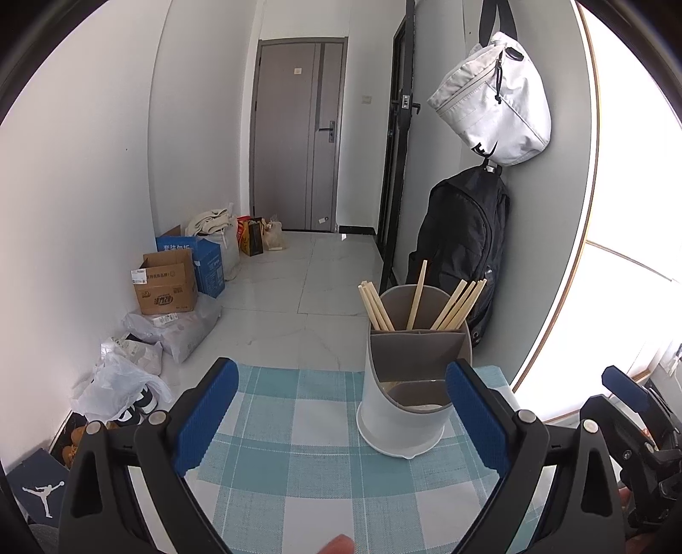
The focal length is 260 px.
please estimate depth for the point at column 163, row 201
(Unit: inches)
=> 43.0in
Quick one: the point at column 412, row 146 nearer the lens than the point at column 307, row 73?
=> yep
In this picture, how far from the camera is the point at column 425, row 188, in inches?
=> 40.7in
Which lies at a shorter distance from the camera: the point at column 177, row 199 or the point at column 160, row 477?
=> the point at column 160, row 477
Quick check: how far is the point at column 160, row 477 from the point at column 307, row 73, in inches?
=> 104.8in
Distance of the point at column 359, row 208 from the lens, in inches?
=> 95.3in
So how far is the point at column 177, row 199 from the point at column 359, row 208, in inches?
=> 65.1in
